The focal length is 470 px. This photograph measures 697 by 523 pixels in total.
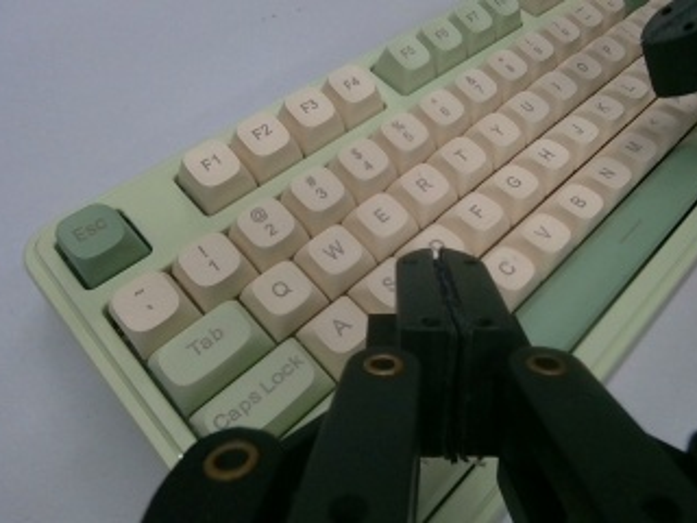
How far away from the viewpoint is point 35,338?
158mm

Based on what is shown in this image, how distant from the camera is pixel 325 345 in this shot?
12.2 centimetres

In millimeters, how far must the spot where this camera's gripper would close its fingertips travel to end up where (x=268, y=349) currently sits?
45

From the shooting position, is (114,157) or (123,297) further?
(114,157)

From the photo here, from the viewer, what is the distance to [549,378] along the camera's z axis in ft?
0.206

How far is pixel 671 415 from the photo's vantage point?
0.454 feet

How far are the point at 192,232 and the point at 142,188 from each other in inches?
0.92

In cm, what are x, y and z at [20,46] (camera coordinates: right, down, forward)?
(-15.9, -10.4, 24.2)

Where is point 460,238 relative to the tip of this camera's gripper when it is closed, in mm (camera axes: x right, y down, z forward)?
(15, -15, 29)

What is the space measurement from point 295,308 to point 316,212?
0.101ft

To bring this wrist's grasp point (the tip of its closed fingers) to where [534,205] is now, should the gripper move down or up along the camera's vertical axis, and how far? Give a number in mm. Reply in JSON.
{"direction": "up", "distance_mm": 26}

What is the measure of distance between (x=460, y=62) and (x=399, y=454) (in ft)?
0.570

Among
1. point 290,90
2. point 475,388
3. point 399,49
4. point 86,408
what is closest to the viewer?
point 475,388

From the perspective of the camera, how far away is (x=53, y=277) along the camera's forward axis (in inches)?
5.35

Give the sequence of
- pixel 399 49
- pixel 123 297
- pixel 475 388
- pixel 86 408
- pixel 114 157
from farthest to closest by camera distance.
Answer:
1. pixel 114 157
2. pixel 399 49
3. pixel 86 408
4. pixel 123 297
5. pixel 475 388

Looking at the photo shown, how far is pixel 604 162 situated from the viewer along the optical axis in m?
0.158

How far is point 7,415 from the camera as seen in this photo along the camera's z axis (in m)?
0.145

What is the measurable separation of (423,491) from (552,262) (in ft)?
0.250

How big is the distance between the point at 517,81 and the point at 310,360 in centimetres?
13.2

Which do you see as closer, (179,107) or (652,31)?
(652,31)

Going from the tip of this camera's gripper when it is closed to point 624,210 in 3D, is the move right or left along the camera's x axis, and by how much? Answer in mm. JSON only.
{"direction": "right", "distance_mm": 72}

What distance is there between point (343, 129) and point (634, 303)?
0.110 m

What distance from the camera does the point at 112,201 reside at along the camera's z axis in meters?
0.149

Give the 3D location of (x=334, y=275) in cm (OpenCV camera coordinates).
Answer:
(-0.4, 0.4, 13.3)

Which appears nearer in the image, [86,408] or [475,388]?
[475,388]

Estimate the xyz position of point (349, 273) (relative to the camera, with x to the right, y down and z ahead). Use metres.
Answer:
(0.001, 0.003, 0.135)

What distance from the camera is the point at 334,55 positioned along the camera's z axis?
9.33 inches
